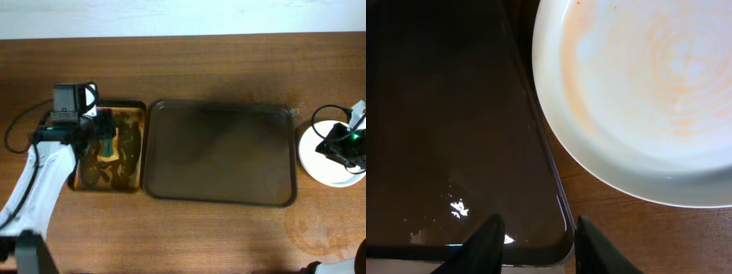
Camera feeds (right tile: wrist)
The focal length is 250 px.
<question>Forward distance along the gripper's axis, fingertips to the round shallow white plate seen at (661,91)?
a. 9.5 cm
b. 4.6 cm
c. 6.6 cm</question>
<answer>a.</answer>
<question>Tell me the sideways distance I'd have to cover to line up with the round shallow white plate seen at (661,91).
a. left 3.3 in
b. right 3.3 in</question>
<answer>b.</answer>
